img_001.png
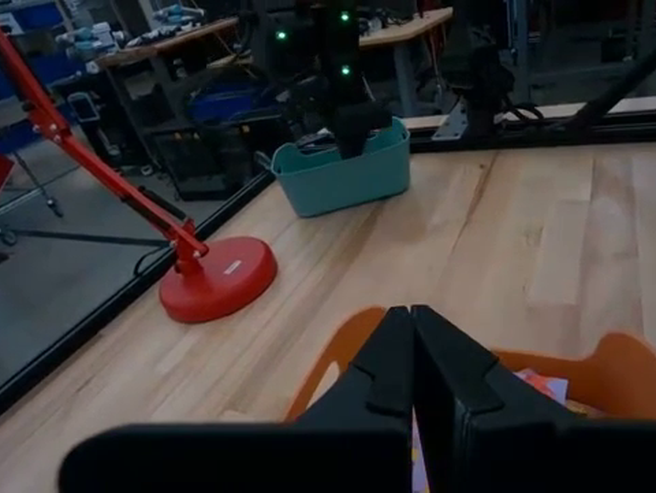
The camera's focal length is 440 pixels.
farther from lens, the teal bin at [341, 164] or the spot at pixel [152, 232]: the spot at pixel [152, 232]
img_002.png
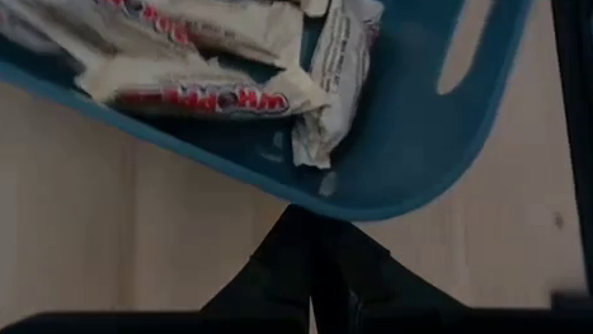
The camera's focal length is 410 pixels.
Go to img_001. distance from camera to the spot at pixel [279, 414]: 0.38 m
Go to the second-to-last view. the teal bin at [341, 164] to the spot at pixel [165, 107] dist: 3.55 m
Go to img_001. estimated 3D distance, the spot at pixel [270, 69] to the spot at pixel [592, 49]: 3.08 m
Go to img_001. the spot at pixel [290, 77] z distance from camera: 0.52 m
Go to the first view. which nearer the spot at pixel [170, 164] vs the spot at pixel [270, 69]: the spot at pixel [270, 69]
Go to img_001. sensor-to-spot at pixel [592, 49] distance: 2.76 m
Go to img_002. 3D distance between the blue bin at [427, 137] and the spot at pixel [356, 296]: 0.08 m
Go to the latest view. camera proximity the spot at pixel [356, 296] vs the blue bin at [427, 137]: the spot at pixel [356, 296]
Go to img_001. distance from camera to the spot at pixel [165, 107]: 3.74 m
